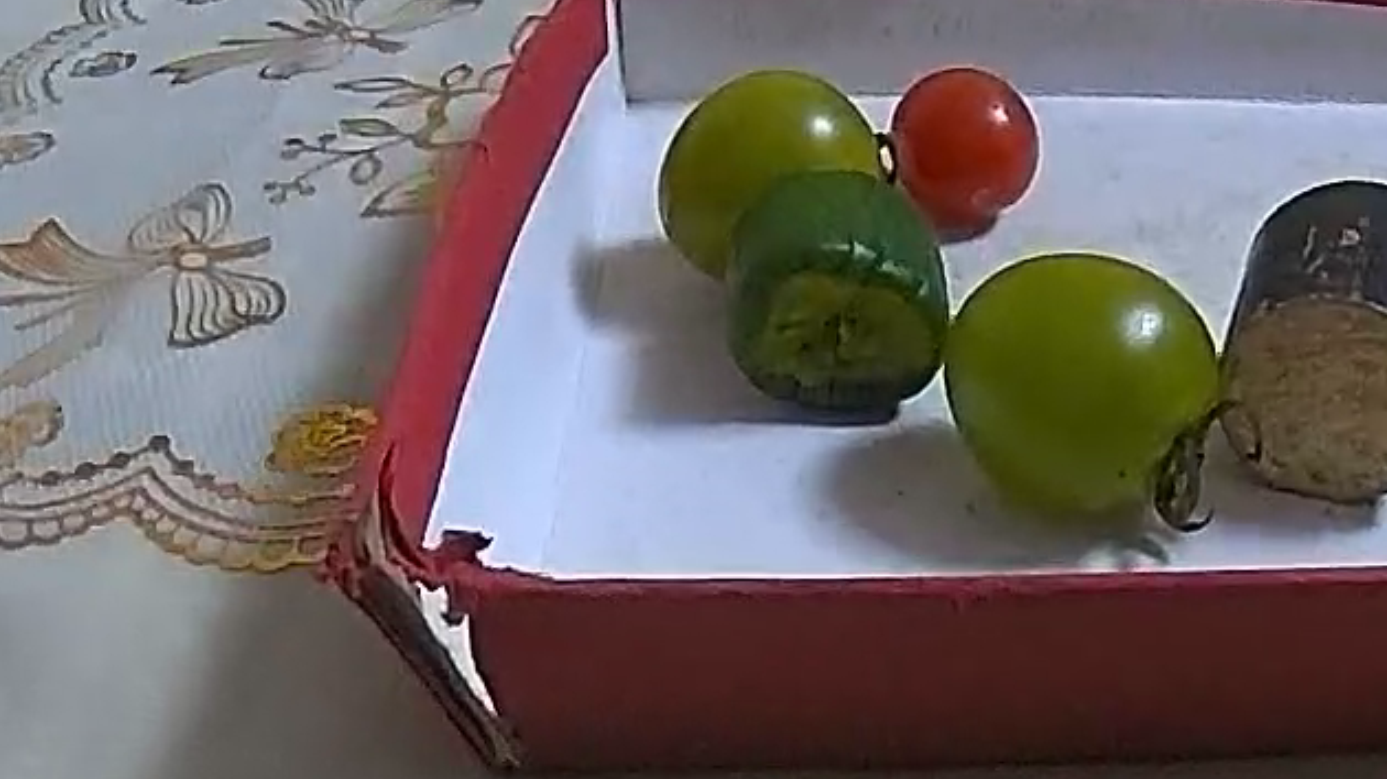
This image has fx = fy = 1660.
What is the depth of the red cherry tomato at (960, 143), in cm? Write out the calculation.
Physical size: about 2.6 cm
Opposite edges: (907, 90), (1018, 201)
Size in pixels = sqrt((1018 - 907)^2 + (201 - 90)^2) = 157 px
Distance from the camera = focal length * physical size / size in pixels = 1660 * 2.6 / 157 = 27.5 cm
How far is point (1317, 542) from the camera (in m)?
0.210
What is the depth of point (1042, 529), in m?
0.212
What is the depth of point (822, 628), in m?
0.159
